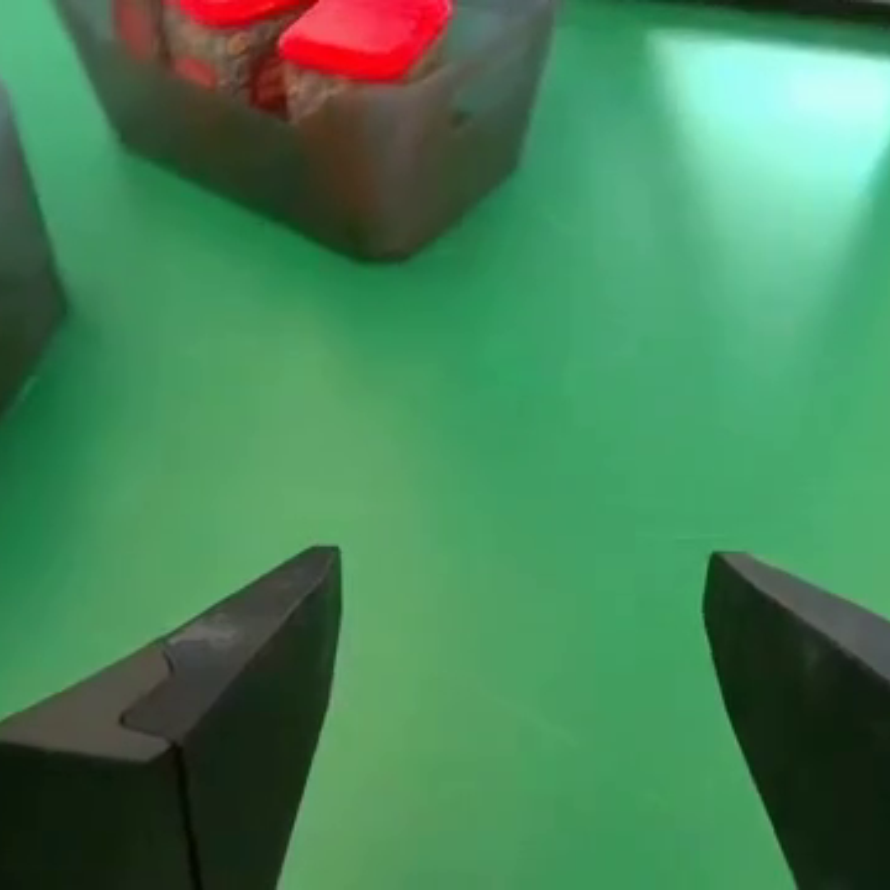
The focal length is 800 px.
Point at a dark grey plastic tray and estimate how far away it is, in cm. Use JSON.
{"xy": [374, 174], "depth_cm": 29.8}
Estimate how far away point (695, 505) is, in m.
0.271
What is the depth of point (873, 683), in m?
0.068
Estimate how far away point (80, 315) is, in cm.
31.6
